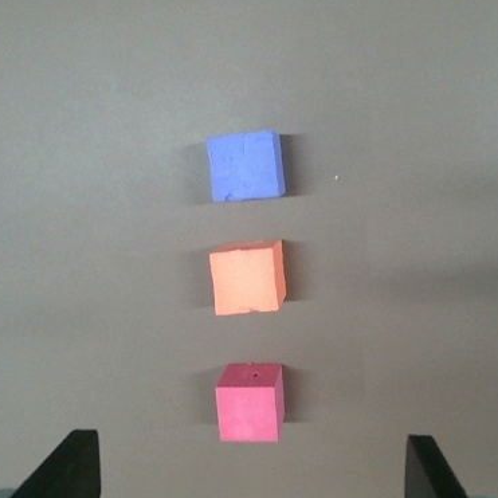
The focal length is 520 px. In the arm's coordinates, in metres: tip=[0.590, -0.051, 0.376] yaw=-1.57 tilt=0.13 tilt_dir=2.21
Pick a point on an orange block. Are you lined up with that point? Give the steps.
Orange block: pixel (247, 271)
Going straight down, the gripper lands at: (314, 266)
Gap right in the picture: about -0.060 m
Gap up in the picture: about 0.005 m
Picture right, in the arm's axes = (cos(yaw), sin(yaw)) = (cos(-1.57), sin(-1.57)) = (0.001, -1.000)
Picture up, in the arm's axes = (-sin(yaw), cos(yaw)) = (1.000, 0.001)
Move = gap right * picture right + gap up * picture up = -0.060 * (0.001, -1.000) + 0.005 * (1.000, 0.001) = (0.005, 0.060) m
Goal = tip + move = (0.590, -0.051) + (0.005, 0.060) = (0.595, 0.009) m
Distance to move = sqrt(0.005^2 + 0.060^2) = 0.060 m
Lined up (within 0.02 m)? 0.060 >= 0.02, so no
